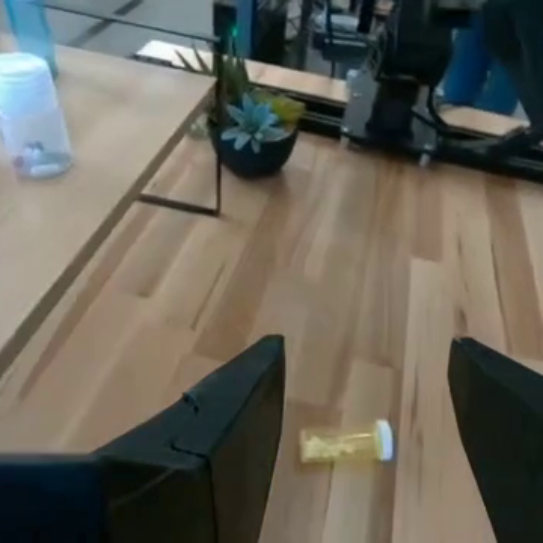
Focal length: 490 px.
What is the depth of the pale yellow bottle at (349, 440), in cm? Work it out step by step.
Physical size: about 6.6 cm
Endpoints: (300, 442), (392, 440)
Apparent size = sqrt((392 - 300)^2 + (442 - 440)^2) = 92 px
Distance = focal length * physical size / apparent size = 490 * 6.6 / 92 = 35.2 cm
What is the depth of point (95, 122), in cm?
34.1
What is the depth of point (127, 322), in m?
0.405
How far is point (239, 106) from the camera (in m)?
0.500
